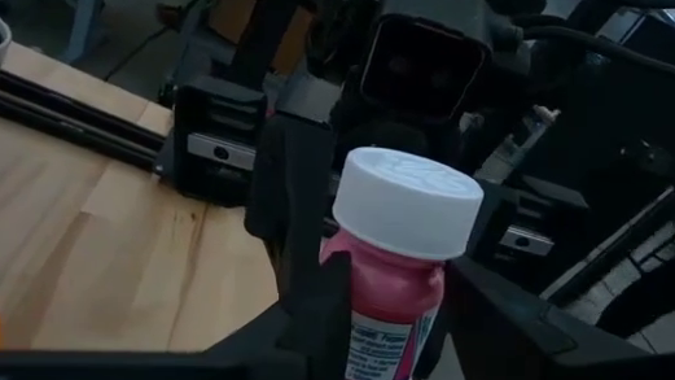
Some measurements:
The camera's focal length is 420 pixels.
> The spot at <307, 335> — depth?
Looks like 6.3 centimeters.
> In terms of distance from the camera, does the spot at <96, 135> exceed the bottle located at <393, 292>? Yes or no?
Yes.
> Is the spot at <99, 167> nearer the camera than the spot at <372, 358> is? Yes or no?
No.
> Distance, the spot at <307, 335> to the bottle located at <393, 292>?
~4.1 centimeters
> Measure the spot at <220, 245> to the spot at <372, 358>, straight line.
Somewhere around 53.3 centimeters.
